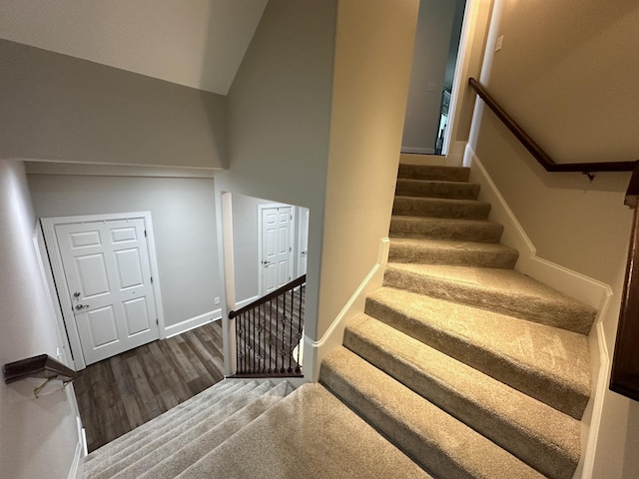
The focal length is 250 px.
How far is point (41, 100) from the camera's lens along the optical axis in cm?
131

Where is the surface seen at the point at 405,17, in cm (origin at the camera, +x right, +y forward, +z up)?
(56, 165, 144)

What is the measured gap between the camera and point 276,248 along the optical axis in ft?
16.7

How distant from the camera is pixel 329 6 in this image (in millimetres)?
1241

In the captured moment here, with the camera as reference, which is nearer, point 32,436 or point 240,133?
point 32,436

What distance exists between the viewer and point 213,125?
6.62ft

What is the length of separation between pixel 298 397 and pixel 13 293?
5.48 feet

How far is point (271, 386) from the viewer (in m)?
2.23

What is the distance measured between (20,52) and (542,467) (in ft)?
10.2

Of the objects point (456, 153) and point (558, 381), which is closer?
point (558, 381)

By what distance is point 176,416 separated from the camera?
2.59 m

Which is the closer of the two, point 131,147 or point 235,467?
point 235,467

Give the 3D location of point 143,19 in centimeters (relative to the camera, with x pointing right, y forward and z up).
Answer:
(-94, 136, 118)

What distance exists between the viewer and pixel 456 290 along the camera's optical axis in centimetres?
190

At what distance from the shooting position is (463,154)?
3.13 meters

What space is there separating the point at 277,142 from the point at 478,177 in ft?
7.47

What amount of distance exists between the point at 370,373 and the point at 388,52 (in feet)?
6.81

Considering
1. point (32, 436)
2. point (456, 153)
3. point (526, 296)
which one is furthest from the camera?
point (456, 153)

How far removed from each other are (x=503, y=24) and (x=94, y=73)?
349cm

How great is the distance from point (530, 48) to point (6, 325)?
386 centimetres

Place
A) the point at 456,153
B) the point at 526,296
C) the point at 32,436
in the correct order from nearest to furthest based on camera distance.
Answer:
the point at 32,436 < the point at 526,296 < the point at 456,153

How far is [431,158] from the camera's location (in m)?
3.38

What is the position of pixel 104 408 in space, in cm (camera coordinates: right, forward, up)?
(-247, 292, -194)
